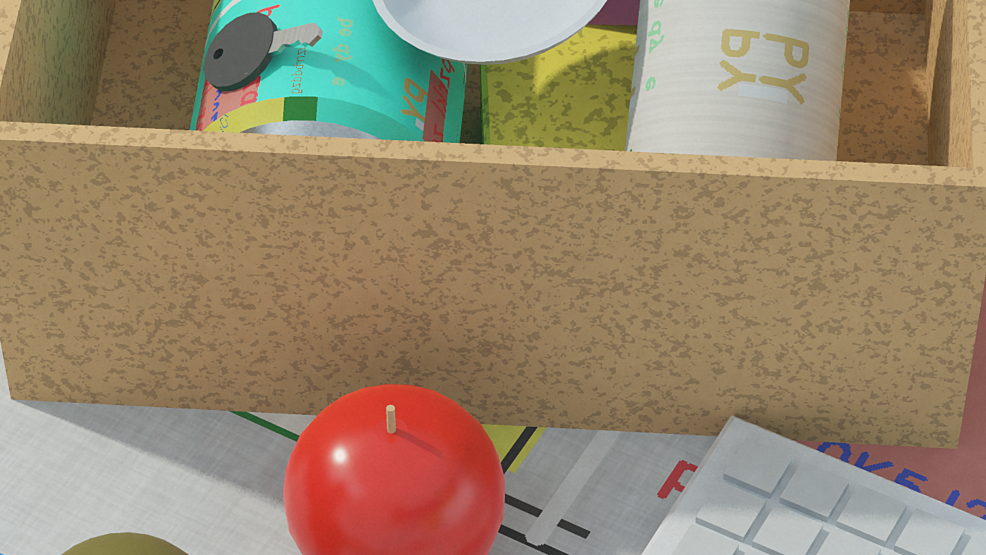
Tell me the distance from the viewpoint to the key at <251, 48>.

39.8 inches

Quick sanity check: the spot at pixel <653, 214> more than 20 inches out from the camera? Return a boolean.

true

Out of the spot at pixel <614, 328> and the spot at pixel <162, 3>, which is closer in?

the spot at pixel <614, 328>

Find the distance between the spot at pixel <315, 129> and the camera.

39.1 inches

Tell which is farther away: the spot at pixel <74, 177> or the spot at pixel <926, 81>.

the spot at pixel <926, 81>

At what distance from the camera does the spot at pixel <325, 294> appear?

38.8 inches

